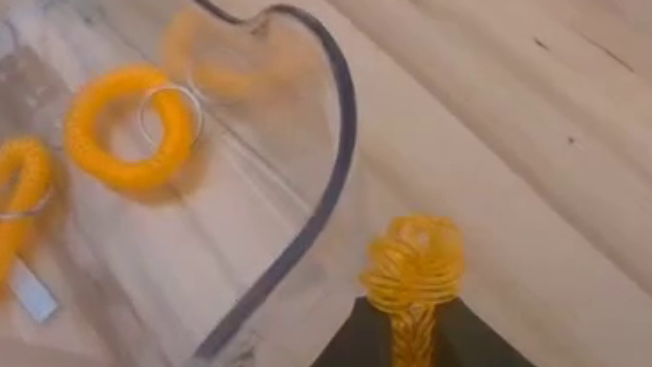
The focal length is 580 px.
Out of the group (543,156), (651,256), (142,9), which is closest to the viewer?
(651,256)

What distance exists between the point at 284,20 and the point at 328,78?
0.036 meters

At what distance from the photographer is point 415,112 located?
8.27 inches

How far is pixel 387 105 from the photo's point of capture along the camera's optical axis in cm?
21.4

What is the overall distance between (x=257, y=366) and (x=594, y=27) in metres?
0.169

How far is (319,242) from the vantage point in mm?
196

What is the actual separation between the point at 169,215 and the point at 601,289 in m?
0.150

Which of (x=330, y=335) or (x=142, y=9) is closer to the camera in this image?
(x=330, y=335)

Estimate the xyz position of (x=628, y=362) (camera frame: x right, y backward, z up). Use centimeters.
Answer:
(8.7, -15.8, -5.1)

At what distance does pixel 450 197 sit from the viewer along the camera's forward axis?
193 millimetres

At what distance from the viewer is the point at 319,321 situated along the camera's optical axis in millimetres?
184

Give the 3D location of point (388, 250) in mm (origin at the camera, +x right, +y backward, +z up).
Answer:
(12, -104, -12)

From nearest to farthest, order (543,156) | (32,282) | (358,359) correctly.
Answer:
1. (358,359)
2. (543,156)
3. (32,282)

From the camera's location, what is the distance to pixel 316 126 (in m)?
0.216

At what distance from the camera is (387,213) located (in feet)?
0.641

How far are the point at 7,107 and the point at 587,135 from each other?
23.5 centimetres

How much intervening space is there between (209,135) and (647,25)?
0.165m

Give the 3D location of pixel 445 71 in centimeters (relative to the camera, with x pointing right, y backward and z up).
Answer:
(4.5, -21.5, 4.1)

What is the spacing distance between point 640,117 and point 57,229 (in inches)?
8.43

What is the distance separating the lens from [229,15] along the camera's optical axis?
0.249m

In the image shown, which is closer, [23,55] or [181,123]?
[181,123]

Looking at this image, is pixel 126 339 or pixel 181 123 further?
pixel 181 123

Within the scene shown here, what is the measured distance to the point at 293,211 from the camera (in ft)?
0.667
